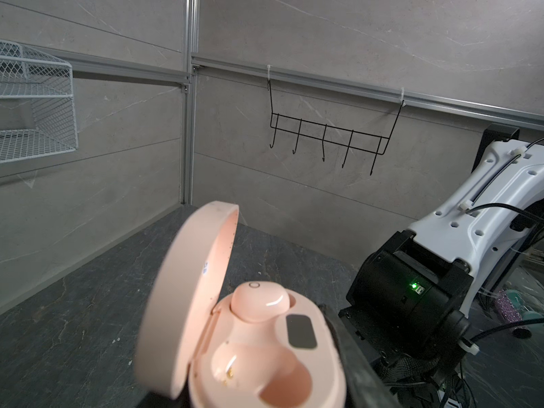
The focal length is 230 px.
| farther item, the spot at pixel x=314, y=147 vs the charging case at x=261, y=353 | spot at pixel x=314, y=147 |
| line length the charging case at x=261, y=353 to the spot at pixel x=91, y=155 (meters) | 0.639 |
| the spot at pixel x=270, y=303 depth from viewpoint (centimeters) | 8.1 |
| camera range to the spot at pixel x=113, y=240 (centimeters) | 64.7 |
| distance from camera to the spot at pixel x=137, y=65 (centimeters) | 54.6 |
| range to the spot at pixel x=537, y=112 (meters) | 0.530 |
